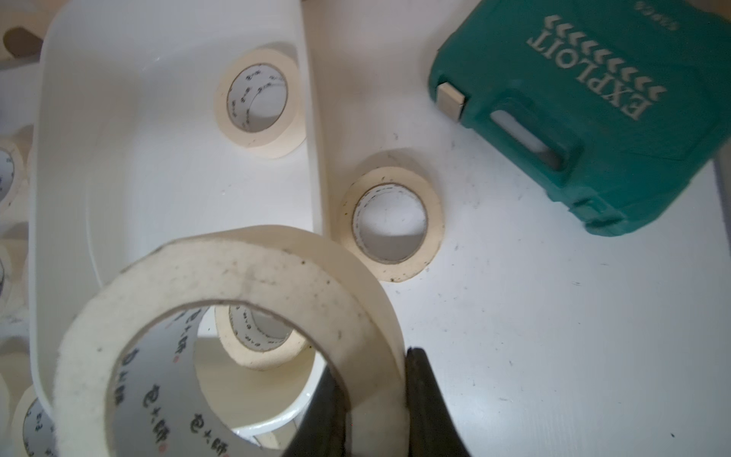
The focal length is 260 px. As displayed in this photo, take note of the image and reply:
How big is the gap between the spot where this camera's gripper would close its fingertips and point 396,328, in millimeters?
23

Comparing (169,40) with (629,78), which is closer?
(629,78)

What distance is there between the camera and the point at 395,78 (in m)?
0.32

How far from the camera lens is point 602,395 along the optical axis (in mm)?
258

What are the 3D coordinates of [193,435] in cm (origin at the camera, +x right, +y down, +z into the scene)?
(-7.0, 7.8, 10.2)

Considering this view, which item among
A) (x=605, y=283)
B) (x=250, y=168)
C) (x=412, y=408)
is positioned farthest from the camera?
(x=250, y=168)

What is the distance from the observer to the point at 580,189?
23.2 centimetres

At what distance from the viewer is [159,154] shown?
369mm

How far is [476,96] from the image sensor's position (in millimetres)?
255

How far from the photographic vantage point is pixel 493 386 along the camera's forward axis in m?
0.27

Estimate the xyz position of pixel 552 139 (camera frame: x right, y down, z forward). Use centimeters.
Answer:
(18.7, -8.1, 26.2)

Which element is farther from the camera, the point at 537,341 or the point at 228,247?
the point at 537,341

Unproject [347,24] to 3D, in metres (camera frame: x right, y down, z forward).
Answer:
(-0.030, -0.247, 0.340)

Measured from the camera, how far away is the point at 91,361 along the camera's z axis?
0.242 ft

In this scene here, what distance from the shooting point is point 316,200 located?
0.743 ft

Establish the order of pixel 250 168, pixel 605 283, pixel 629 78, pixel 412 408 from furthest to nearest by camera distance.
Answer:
pixel 250 168 → pixel 605 283 → pixel 629 78 → pixel 412 408

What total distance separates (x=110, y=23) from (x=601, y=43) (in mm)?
560

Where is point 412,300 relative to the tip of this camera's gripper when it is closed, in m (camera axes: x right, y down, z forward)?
(0.049, 0.031, 0.199)

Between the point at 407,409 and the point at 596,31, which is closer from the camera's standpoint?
the point at 407,409

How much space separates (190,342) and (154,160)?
1.232 ft

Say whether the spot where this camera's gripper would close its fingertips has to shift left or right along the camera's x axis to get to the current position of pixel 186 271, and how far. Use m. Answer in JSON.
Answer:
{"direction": "left", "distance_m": 0.051}

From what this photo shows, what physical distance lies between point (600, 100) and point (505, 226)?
0.13 metres

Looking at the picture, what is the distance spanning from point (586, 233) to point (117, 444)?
369 mm

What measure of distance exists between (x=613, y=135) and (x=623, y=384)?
229 millimetres

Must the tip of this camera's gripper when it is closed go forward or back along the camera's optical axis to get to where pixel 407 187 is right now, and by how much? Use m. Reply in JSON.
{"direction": "forward", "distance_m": 0.175}

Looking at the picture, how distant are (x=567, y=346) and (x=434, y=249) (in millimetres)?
169

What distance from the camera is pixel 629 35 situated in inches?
9.15
